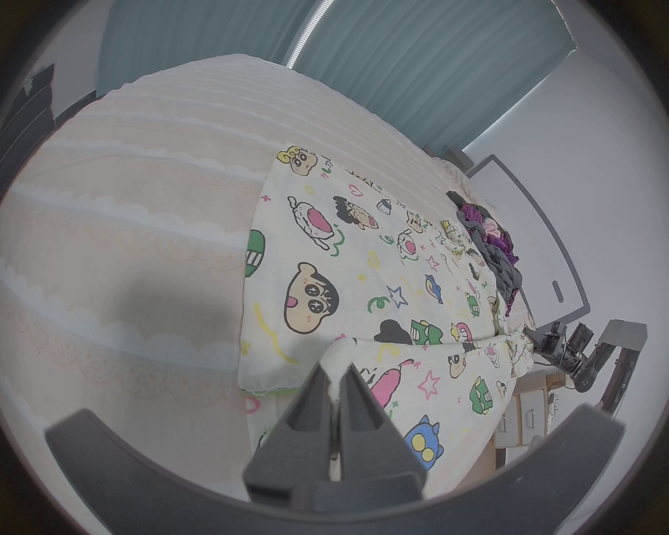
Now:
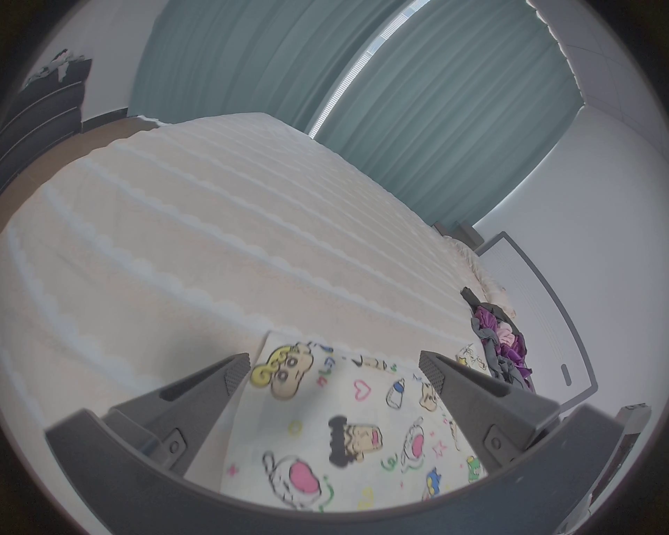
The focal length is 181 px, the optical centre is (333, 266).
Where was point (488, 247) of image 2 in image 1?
[477, 169]
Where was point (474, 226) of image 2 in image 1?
[463, 150]
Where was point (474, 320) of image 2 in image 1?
[459, 213]
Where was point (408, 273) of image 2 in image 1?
[391, 159]
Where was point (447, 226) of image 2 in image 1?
[436, 150]
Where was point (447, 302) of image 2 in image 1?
[431, 191]
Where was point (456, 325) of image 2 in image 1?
[440, 206]
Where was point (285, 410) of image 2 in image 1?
[301, 180]
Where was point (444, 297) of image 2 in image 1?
[427, 186]
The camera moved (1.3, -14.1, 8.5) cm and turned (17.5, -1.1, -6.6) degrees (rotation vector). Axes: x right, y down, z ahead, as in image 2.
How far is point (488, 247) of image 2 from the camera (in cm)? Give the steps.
In image 1: (477, 169)
Lens distortion: too large to triangulate
Depth ≈ 133.9 cm
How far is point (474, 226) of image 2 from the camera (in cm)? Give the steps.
In image 1: (463, 150)
Lens distortion: too large to triangulate
Depth ≈ 155.6 cm
